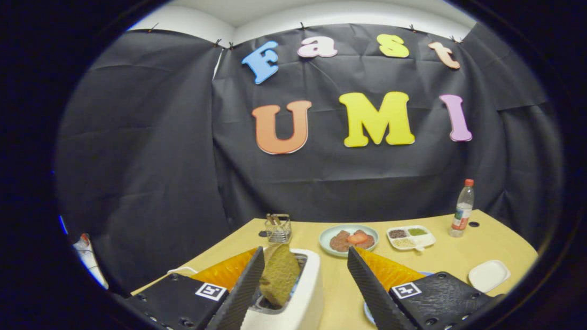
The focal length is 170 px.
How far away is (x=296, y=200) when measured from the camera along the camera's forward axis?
83.4 centimetres

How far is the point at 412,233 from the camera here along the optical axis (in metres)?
0.445

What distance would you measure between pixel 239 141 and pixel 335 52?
0.783 meters

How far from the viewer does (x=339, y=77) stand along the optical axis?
0.755m

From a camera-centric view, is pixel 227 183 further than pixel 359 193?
Yes

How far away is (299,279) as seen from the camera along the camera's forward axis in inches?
6.62

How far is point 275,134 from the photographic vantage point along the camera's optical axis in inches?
33.60

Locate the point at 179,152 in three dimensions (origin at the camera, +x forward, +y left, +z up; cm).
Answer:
(68.1, 54.2, 7.4)

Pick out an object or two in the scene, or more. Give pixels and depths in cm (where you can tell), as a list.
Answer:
- toaster [290,321]
- creased black cloth wall [338,172]: 78.1 cm

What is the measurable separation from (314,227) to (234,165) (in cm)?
53.6

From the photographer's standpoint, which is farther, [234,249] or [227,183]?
[227,183]

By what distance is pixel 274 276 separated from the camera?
0.152 meters

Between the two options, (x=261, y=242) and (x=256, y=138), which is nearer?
(x=261, y=242)

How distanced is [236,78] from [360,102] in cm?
72.2

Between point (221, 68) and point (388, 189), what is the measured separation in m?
1.250

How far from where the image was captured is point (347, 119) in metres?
0.766

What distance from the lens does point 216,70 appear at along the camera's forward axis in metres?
0.847

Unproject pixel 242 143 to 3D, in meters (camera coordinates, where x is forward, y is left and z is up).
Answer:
(0.869, 0.270, 0.128)
